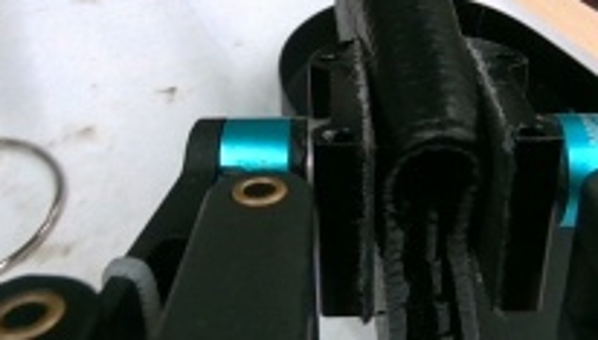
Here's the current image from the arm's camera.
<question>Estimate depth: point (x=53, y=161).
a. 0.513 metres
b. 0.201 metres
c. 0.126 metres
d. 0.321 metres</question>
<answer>d</answer>
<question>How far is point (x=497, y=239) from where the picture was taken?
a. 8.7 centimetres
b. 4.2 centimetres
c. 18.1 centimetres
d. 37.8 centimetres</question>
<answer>a</answer>
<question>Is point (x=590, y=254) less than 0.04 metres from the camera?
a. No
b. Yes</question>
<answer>a</answer>
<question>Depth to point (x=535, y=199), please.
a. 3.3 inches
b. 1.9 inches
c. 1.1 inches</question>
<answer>a</answer>
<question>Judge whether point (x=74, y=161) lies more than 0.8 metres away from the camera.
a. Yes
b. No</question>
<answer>b</answer>
